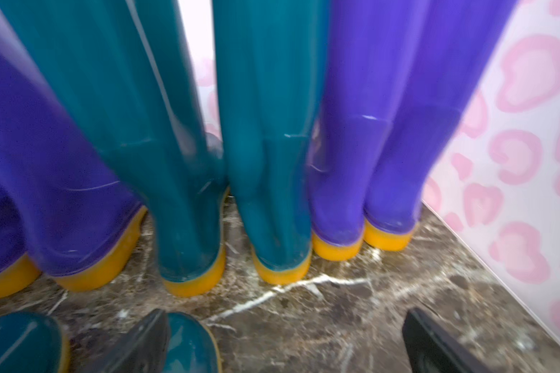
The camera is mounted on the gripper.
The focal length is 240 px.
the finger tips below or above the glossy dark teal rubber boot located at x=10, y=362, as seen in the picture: Above
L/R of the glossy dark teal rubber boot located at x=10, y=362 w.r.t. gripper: Left
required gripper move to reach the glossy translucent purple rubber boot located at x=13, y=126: 0.161 metres to the left; 0.054 metres up; 0.077 metres forward
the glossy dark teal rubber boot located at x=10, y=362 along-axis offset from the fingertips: 0.022 metres
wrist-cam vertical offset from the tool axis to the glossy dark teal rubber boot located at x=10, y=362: 0.068 metres down
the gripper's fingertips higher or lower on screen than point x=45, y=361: Higher
